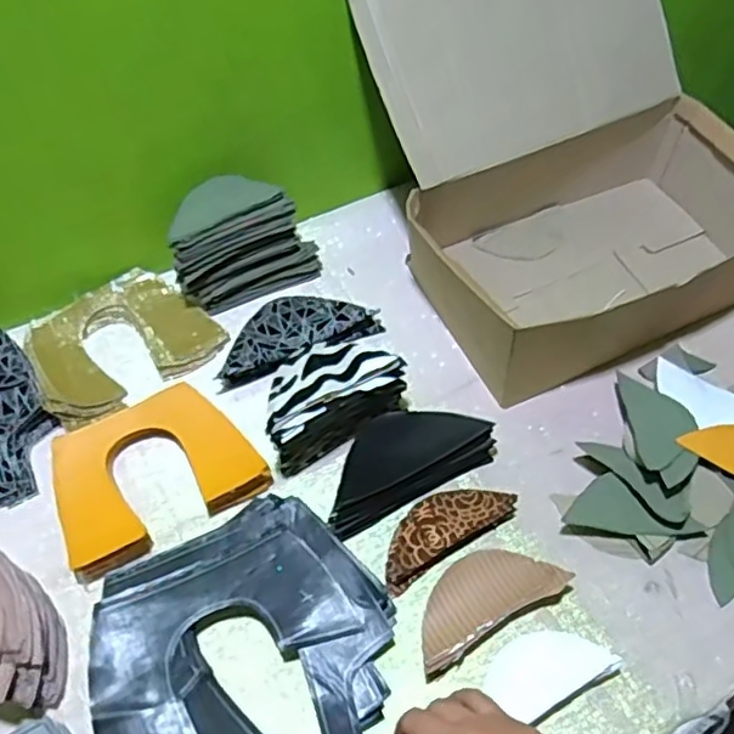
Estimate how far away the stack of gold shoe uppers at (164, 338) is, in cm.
66.5
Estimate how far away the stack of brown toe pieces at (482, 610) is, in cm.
53.9
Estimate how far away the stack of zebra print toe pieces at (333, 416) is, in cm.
60.4
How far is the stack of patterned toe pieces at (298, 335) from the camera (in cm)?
67.8
